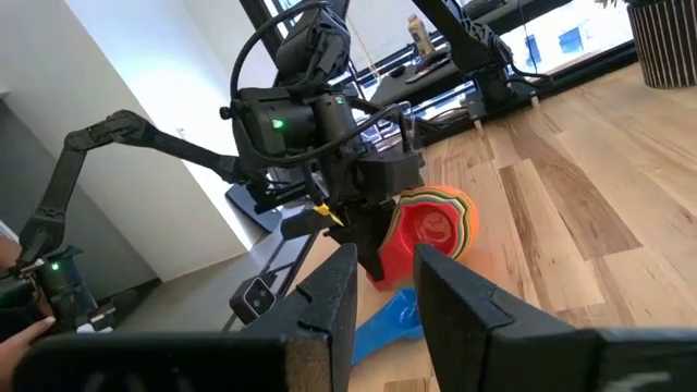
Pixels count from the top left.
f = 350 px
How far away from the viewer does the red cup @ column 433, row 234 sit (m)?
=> 0.36
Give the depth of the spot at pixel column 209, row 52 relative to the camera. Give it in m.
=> 3.36
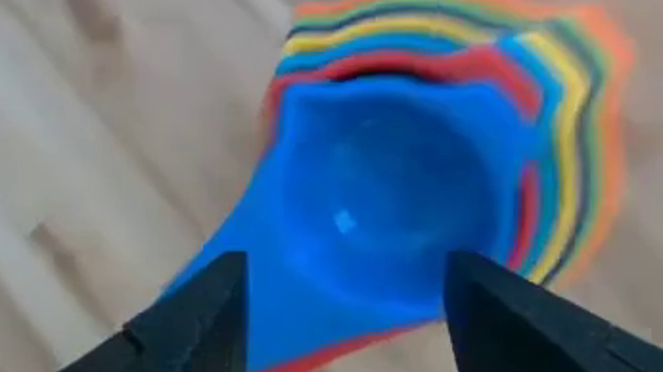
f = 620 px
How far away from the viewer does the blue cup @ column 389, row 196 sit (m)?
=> 0.14
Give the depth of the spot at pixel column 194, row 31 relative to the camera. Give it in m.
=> 0.23
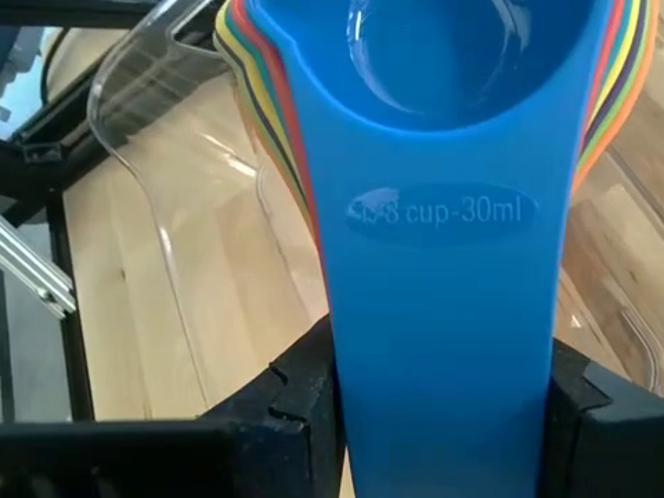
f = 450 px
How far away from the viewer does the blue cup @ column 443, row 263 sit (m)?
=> 0.07
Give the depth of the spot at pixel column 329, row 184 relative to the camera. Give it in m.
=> 0.07
